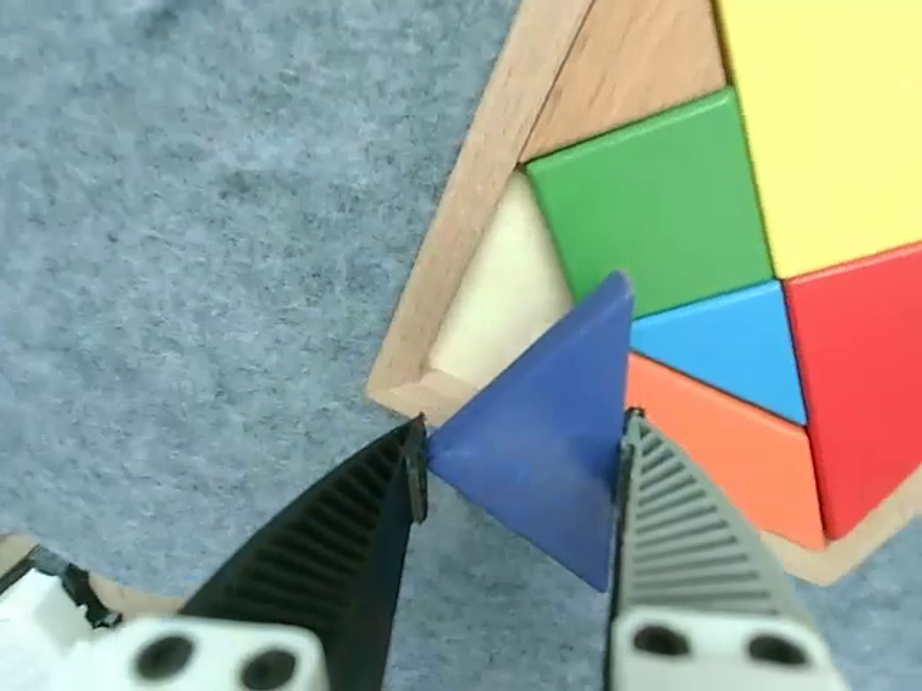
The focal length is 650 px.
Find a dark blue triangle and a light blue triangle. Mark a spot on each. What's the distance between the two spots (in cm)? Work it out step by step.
Dark blue triangle: at (529, 449), depth: about 12.1 cm
Light blue triangle: at (728, 341), depth: about 12.6 cm
Gap in the image plane: about 4.4 cm
Depth gap = 12.6 - 12.1 = 0.5 cm
Straight-line distance = sqrt(gap in the image plane^2 + depth gap^2) = sqrt(4.4^2 + 0.5^2) = 4.4 cm
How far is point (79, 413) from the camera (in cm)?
17.2
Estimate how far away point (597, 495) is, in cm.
12.6
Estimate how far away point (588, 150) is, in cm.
11.3
